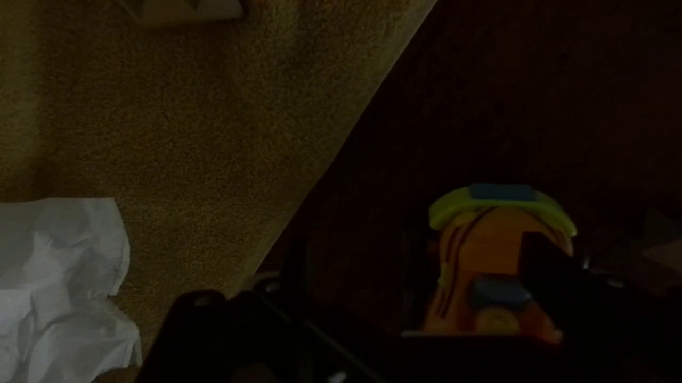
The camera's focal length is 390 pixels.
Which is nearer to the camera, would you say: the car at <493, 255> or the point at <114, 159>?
car at <493, 255>

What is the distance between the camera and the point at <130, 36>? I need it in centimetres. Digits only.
21.8

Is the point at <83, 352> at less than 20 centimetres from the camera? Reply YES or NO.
NO

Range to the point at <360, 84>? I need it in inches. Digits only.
8.3

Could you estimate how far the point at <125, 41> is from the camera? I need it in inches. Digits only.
8.6

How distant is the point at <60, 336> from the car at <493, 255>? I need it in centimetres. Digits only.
30.8

